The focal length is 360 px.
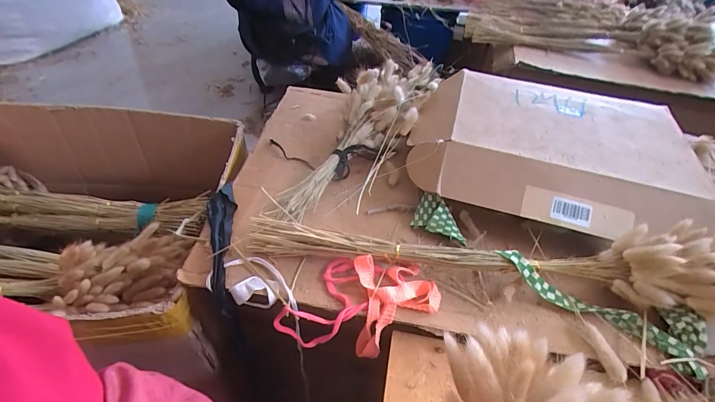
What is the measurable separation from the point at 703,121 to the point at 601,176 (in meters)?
0.654

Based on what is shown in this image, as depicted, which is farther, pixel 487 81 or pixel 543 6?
pixel 543 6

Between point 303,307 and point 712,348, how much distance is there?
43.7 centimetres

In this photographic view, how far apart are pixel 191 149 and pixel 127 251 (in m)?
0.313

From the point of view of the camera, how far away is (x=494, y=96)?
59.1cm

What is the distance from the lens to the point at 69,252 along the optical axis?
50.3cm

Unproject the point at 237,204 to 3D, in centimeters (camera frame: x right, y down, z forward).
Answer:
(-17.2, 0.5, 52.3)

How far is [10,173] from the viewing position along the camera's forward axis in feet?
2.450

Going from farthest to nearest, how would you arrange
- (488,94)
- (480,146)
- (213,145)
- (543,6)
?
(543,6), (213,145), (488,94), (480,146)

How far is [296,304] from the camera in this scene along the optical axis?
0.416m

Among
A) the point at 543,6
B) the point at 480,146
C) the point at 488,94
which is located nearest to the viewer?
the point at 480,146

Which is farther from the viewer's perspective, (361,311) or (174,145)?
(174,145)

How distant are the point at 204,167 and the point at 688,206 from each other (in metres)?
0.819

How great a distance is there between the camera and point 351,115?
0.586 m

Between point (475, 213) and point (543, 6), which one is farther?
point (543, 6)

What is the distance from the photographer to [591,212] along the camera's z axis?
46.9 cm

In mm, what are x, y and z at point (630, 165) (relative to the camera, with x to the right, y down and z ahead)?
(368, -48, 492)

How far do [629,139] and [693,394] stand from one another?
0.333 m

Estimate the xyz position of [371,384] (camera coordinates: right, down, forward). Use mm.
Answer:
(26, 354, 705)

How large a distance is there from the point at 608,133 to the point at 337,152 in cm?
40.3

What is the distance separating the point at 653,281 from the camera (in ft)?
1.304

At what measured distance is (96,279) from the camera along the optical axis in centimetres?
49.8

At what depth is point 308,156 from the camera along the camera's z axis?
618 millimetres
